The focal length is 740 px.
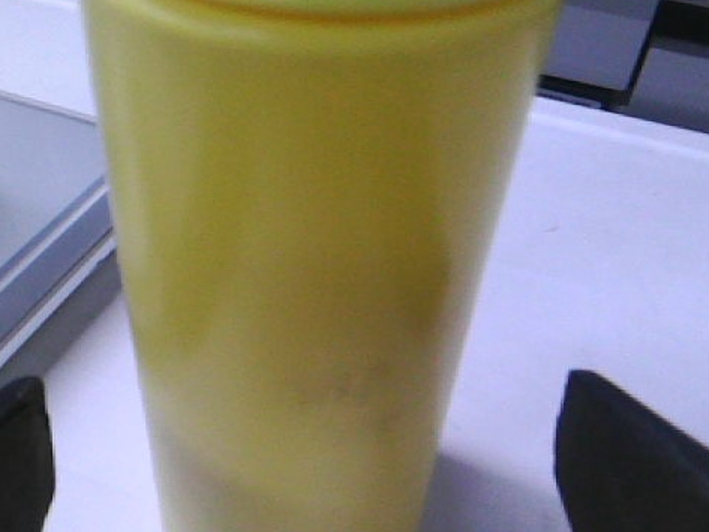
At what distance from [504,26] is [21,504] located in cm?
9.3

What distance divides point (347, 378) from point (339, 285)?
2.0 centimetres

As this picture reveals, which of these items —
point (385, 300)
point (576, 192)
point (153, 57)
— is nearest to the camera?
point (153, 57)

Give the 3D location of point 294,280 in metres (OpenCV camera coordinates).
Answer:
(-0.009, 0.002, 0.108)

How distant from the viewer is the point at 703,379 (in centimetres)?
23.6

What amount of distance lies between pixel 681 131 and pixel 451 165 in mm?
278

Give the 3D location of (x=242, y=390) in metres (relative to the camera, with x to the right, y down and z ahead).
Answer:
(-0.019, 0.021, 0.124)

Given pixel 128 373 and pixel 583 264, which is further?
pixel 583 264

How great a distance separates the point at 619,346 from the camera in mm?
243

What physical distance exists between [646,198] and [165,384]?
23.2 centimetres

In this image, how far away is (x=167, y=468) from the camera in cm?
15.4

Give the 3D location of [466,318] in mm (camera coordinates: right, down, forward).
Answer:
(22, 10, 145)

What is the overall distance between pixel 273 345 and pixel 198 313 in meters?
0.013

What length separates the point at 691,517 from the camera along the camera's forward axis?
8.5cm

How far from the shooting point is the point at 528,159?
321 millimetres

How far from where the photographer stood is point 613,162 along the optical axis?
323mm

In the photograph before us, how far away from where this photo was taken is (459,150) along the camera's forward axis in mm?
107

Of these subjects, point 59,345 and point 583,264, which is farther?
point 583,264

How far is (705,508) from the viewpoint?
0.272 feet

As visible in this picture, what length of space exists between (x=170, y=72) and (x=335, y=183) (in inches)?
1.01

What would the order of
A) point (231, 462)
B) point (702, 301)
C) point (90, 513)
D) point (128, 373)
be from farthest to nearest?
point (702, 301) → point (128, 373) → point (90, 513) → point (231, 462)

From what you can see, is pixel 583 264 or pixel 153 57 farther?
pixel 583 264

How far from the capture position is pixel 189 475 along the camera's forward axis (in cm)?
14.9
